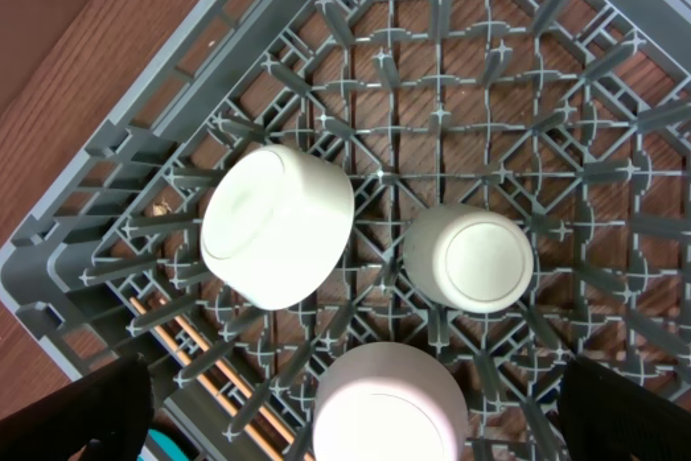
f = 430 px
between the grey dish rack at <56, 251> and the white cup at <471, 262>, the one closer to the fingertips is the white cup.
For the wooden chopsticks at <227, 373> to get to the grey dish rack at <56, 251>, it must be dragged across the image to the left.
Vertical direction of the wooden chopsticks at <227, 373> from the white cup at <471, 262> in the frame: down
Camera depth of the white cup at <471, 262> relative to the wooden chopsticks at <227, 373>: closer.
